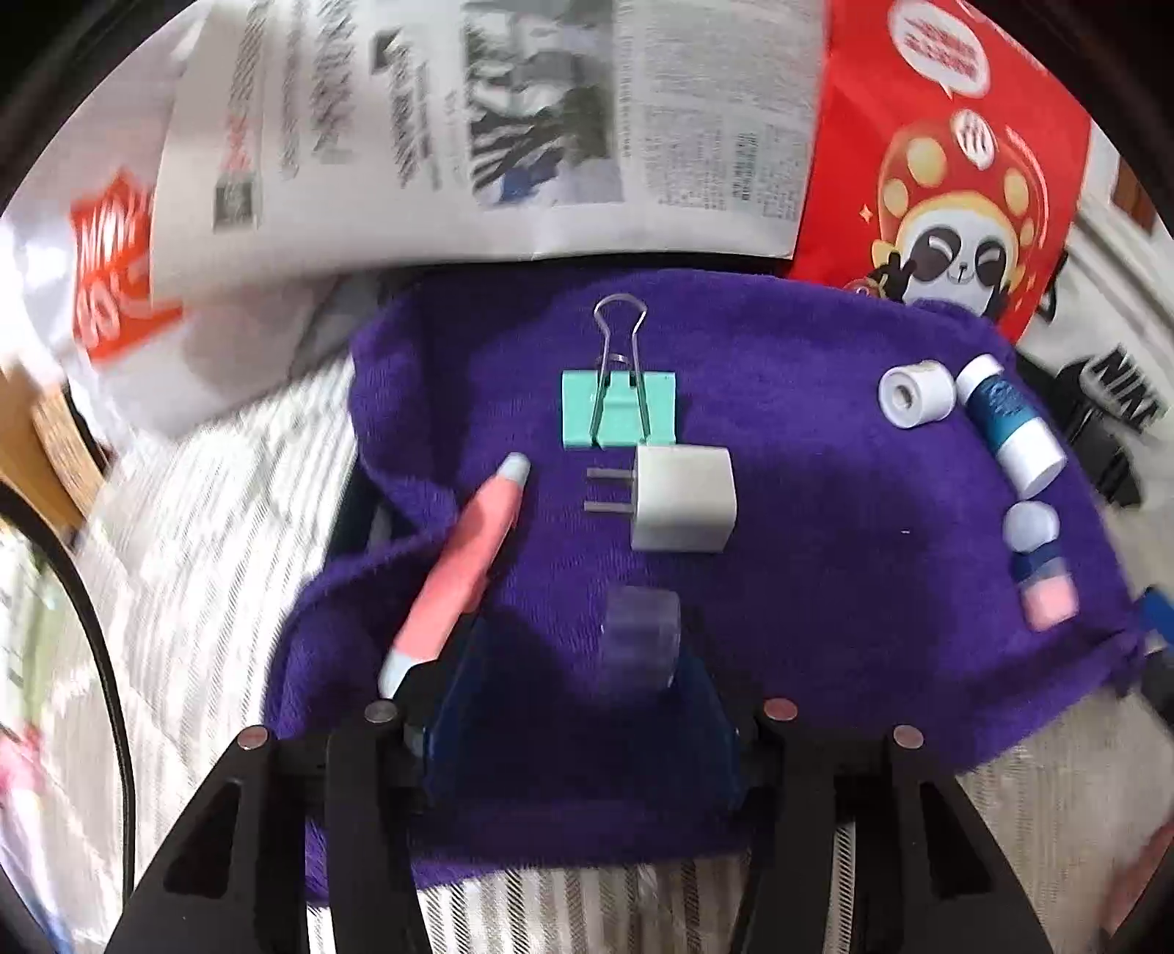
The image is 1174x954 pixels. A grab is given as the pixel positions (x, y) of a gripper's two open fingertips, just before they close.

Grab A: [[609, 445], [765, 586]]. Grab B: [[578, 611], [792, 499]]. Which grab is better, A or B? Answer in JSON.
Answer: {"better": "A", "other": "slips"}

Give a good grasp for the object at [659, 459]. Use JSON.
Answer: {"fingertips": [[597, 512], [751, 517]]}

